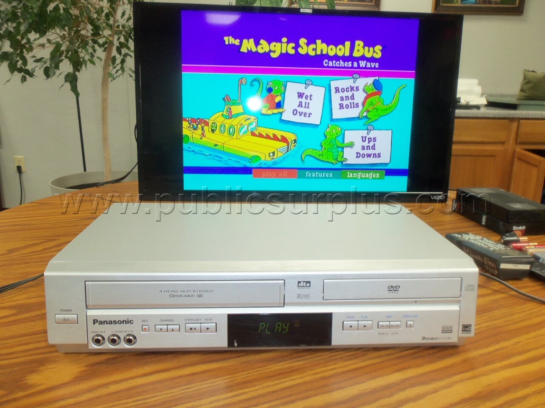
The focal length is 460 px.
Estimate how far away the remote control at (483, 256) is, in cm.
74.3
